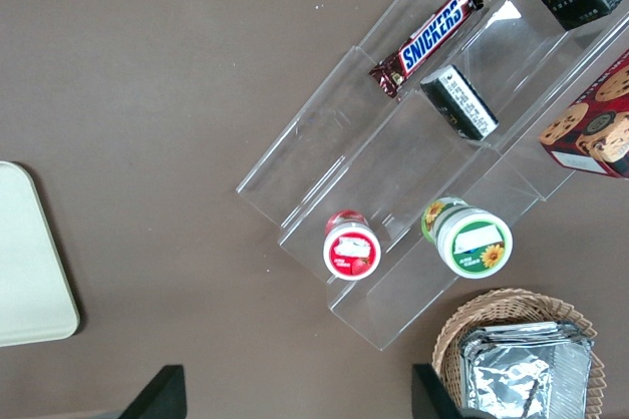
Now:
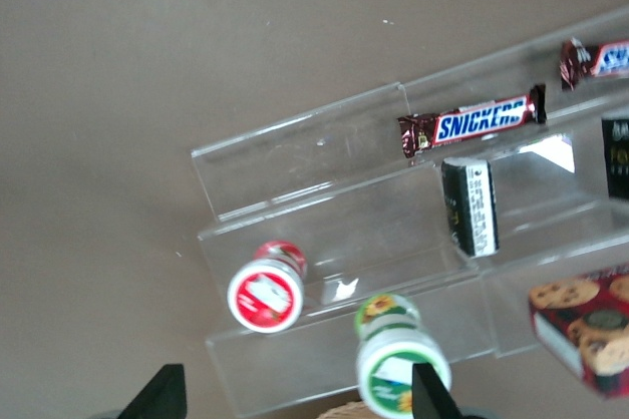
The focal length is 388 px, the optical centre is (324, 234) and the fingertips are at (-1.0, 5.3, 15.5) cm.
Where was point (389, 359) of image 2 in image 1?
[458, 236]
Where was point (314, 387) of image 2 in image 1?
[422, 299]
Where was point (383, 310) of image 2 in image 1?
[437, 212]
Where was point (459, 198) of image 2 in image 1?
[447, 103]
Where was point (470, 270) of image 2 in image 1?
[486, 149]
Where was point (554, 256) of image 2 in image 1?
[546, 99]
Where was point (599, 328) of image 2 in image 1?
[596, 131]
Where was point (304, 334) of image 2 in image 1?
[393, 264]
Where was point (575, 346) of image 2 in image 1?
[587, 154]
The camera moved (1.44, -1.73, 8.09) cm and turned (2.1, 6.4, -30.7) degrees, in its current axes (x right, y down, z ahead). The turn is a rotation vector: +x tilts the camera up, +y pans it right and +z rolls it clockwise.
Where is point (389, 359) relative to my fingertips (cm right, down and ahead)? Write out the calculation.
Same point in image 1: (458, 236)
Lens distortion: small
Corrected for the turn = (458, 236) rotated by (-2.1, -6.4, 30.7) degrees = (391, 305)
Disparity in y = 305 - 359 = -54 px
Pixels from centre = 305 - 234 = 71 px
Depth = (focal length * move down - pixels from centre * move ahead) / disparity = (388 * (-1.73) - 71 * 8.09) / (-54) = (-671.24 - 574.39) / (-54) = -1245.63 / (-54) = 23.1 cm
Right of the camera = (x - centre x) * depth / focal length = (389 - 324) * 23.1 / 388 = 3.9 cm
Down from the camera = (y - centre y) * depth / focal length = (359 - 234) * 23.1 / 388 = 7.4 cm
From the fingertips = (right, down, depth) - fingertips = (3.9, 7.4, 23.1) - (-1.0, 5.3, 15.5) = (4.9, 2.1, 7.6) cm
Would the fingertips close on that exact spot? no
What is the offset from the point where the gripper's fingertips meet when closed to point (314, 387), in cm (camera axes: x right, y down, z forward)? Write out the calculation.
Same point in image 1: (422, 299)
Lens distortion: small
Corrected for the turn = (422, 299) rotated by (-2.1, -6.4, 30.7) degrees = (330, 341)
Disparity in y = 341 - 387 = -46 px
Pixels from centre = 341 - 234 = 107 px
Depth = (focal length * move down - pixels from centre * move ahead) / disparity = (388 * (-1.73) - 107 * 8.09) / (-46) = (-671.24 - 865.63) / (-46) = -1536.87 / (-46) = 33.4 cm
Right of the camera = (x - centre x) * depth / focal length = (314 - 324) * 33.4 / 388 = -0.9 cm
Down from the camera = (y - centre y) * depth / focal length = (387 - 234) * 33.4 / 388 = 13.2 cm
From the fingertips = (right, down, depth) - fingertips = (-0.9, 13.2, 33.4) - (-1.0, 5.3, 15.5) = (0.1, 7.9, 17.9) cm
Would the fingertips close on that exact spot? no
